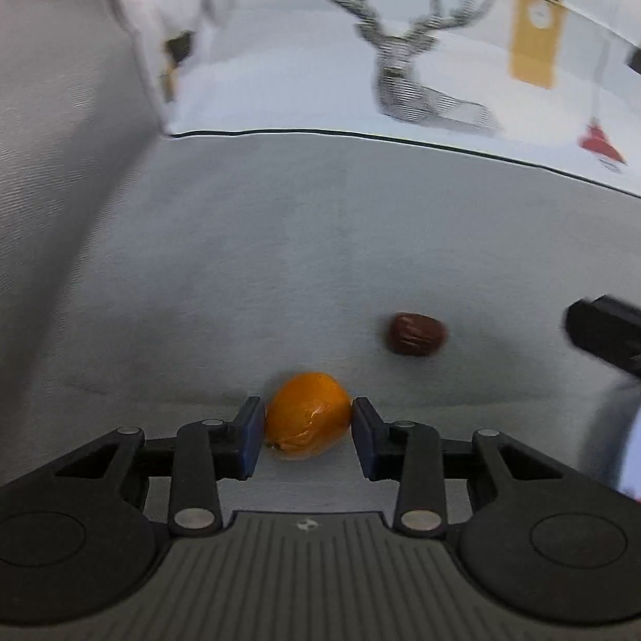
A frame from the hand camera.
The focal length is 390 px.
Drawing a vertical divider line midway between the wrinkled brown jujube and the small orange fruit seen at <308, 416>, which side of it is the wrinkled brown jujube on, right or left?
A. left B. right
B.
If a card slides sideways across the lens and the small orange fruit seen at <308, 416> is still visible after the wrinkled brown jujube is hidden, which side did the card come from, left or right?
A. left B. right
B.
